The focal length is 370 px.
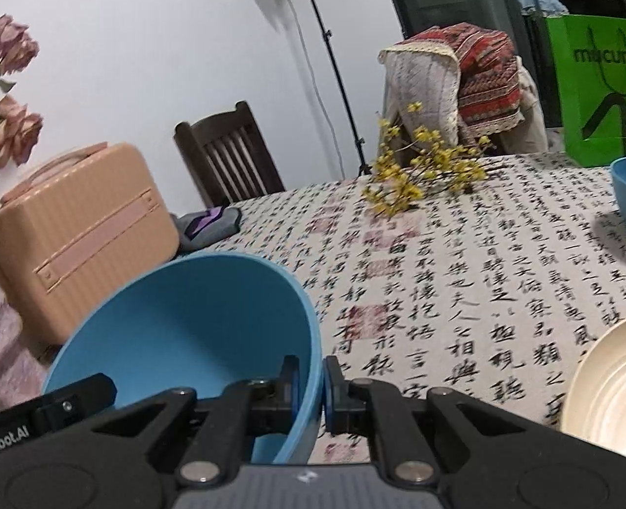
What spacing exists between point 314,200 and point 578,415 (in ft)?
2.024

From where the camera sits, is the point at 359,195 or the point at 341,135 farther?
the point at 341,135

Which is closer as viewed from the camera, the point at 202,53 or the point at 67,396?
the point at 67,396

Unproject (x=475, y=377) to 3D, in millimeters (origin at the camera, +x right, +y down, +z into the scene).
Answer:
(124, 92, 247)

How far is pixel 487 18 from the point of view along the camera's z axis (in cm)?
158.6

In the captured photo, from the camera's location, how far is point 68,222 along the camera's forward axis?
446mm

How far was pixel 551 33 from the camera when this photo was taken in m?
0.476

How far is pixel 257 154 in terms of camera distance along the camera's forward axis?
1.277 m

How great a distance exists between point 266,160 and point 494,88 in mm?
834

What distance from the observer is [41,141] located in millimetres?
559

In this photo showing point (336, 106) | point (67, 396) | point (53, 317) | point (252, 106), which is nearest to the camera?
point (67, 396)

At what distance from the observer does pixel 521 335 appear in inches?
10.40

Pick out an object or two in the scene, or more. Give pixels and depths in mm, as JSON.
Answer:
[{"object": "large blue bowl", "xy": [190, 322], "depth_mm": 191}]

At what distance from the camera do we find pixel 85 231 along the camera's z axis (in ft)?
1.554

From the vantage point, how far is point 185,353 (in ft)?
0.628

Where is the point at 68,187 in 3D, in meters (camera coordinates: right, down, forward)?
(-0.362, -0.106, 0.450)

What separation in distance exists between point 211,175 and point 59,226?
1.948 feet

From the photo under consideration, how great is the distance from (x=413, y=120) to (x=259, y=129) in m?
0.633
